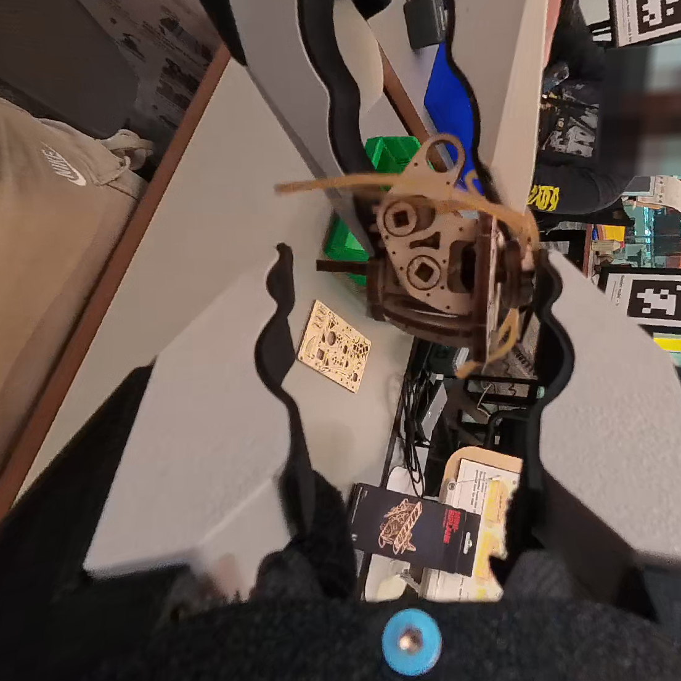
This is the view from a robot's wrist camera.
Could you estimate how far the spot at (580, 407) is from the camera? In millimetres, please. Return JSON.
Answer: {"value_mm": 77}
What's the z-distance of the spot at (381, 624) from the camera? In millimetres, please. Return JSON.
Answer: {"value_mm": 54}
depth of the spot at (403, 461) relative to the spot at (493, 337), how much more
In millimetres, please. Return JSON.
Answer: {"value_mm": 850}
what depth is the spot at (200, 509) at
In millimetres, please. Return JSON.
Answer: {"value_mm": 72}
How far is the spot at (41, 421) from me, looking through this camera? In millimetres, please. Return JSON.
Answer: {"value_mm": 460}
